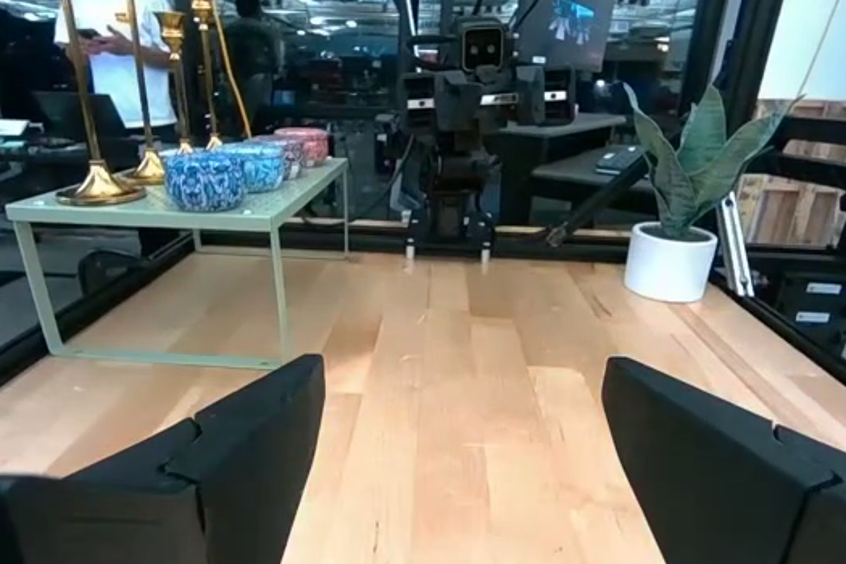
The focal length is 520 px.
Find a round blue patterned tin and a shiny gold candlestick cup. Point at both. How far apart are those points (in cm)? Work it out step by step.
Round blue patterned tin: pixel (203, 171), depth ≈ 40.4 cm
Shiny gold candlestick cup: pixel (99, 192), depth ≈ 42.3 cm
Offset in the image plane ≈ 9.5 cm
Depth offset = 42.3 - 40.4 = 1.9 cm
Total distance = sqrt(offset in the image plane^2 + depth offset^2) = sqrt(9.5^2 + 1.9^2) = 9.7 cm
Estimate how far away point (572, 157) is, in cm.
123.1
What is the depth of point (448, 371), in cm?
45.8
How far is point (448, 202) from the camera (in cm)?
73.1
